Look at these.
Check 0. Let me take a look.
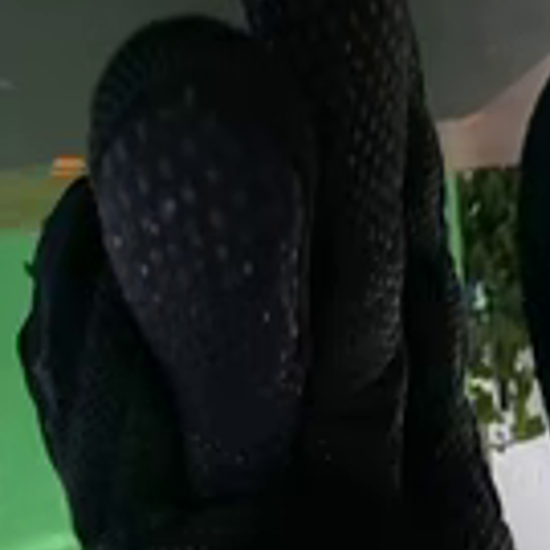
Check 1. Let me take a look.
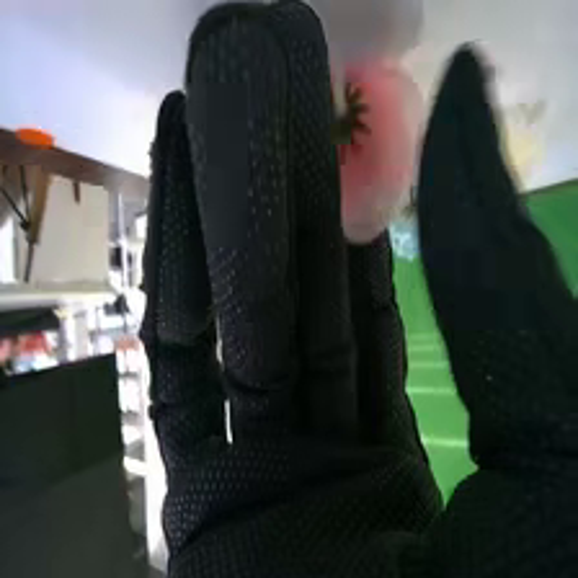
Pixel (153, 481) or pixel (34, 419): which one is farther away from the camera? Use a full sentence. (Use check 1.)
Between pixel (153, 481) and pixel (34, 419), the one lying at greater depth is pixel (153, 481).
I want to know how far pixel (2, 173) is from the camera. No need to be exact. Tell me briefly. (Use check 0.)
Measured from the camera, pixel (2, 173) is 1 foot away.
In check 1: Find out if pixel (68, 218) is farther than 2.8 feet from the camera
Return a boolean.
true
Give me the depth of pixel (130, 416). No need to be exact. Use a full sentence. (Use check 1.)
The distance between the camera and pixel (130, 416) comes out to 14 feet.
